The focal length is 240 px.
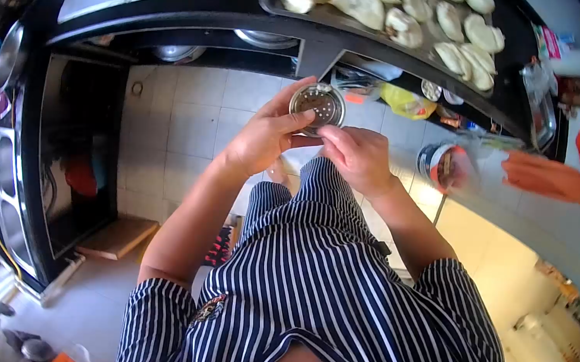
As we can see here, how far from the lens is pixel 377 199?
0.342 m

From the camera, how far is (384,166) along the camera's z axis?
1.102ft

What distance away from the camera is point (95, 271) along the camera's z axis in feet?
2.782

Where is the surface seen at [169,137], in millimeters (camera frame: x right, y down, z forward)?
(-691, -261, 1240)

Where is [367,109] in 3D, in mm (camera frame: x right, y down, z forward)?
(428, -393, 1222)

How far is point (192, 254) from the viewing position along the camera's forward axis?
11.98 inches

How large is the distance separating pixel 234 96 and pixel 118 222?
3.739 ft

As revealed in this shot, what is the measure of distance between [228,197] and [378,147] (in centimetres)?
22.0

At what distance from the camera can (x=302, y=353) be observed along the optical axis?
0.154 meters

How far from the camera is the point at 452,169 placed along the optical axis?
3.696 ft

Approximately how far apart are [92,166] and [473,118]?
2113mm

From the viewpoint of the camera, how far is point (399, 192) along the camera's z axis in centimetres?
33.9

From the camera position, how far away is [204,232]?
31.0cm

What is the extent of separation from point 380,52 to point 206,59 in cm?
88.8

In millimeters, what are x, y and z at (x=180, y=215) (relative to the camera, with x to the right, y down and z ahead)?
(-148, 45, 295)

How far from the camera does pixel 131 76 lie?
3.586ft

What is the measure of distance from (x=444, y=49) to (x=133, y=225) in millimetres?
1794
